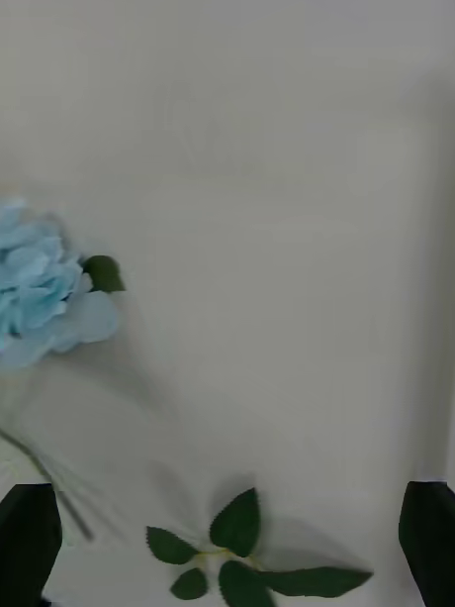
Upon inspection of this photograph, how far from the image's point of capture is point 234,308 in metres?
0.260

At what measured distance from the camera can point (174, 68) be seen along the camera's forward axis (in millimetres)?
258

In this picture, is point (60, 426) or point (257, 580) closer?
point (257, 580)

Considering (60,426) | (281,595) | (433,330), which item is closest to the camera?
(433,330)

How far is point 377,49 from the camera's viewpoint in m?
0.212

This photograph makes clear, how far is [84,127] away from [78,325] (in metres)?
0.150

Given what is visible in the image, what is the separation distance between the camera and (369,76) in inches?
8.47

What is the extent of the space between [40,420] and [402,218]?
0.328m

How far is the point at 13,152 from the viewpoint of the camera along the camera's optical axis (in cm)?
31.9

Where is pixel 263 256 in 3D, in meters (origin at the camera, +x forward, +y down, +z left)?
(0.249, -0.030, -0.023)

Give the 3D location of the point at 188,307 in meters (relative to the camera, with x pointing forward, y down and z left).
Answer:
(0.273, 0.003, 0.027)

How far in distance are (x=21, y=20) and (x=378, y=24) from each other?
0.891 feet

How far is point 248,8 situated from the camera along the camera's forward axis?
236 millimetres

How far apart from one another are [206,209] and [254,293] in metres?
0.065

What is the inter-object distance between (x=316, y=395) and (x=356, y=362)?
0.033 m

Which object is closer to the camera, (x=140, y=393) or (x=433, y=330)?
(x=433, y=330)

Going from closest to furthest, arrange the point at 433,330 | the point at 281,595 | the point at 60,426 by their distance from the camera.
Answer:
the point at 433,330 < the point at 281,595 < the point at 60,426

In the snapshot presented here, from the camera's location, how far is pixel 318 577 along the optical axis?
0.836 ft

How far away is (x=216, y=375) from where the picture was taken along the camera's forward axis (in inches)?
10.64

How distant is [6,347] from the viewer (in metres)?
0.235

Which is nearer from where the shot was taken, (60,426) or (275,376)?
(275,376)

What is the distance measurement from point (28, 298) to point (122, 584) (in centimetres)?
25.7

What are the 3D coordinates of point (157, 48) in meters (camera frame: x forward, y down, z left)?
(0.261, -0.174, 0.047)
